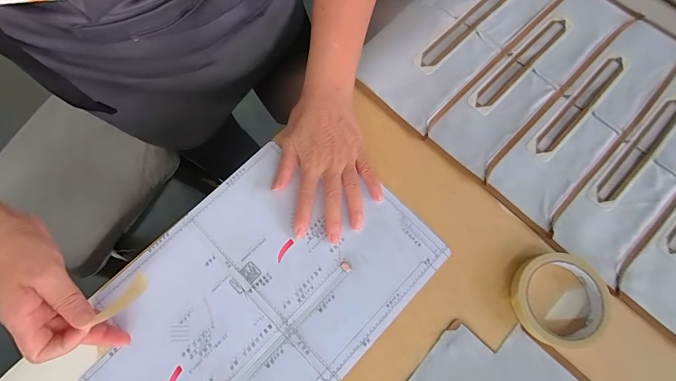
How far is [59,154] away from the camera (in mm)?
689

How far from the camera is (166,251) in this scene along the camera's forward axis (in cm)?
39.4

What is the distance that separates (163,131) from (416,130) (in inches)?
17.58

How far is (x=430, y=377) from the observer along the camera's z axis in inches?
14.12

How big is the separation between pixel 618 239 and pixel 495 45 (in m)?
0.28

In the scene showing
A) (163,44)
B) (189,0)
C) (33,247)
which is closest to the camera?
(33,247)

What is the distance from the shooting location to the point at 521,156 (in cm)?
42.4

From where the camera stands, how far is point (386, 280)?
15.20 inches

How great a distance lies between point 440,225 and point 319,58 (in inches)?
9.22

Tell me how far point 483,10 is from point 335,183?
324 mm

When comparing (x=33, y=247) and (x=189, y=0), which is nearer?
(x=33, y=247)

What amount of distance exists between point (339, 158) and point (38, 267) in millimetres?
291

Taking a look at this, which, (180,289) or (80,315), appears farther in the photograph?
(180,289)

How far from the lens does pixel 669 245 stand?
1.307 feet

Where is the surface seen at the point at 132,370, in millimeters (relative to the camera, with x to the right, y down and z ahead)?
(-211, 184, 357)

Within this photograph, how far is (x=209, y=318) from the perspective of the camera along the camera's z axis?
1.228 feet

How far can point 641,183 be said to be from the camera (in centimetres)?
41.1

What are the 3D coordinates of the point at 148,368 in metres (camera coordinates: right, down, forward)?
(-0.196, 0.183, 0.359)

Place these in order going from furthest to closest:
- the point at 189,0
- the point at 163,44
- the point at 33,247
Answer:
the point at 163,44 > the point at 189,0 > the point at 33,247

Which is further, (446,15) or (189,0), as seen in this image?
(446,15)

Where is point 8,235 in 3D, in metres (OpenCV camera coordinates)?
(-0.279, 0.038, 0.294)

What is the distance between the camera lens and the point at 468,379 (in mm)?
354

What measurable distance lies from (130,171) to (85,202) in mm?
116
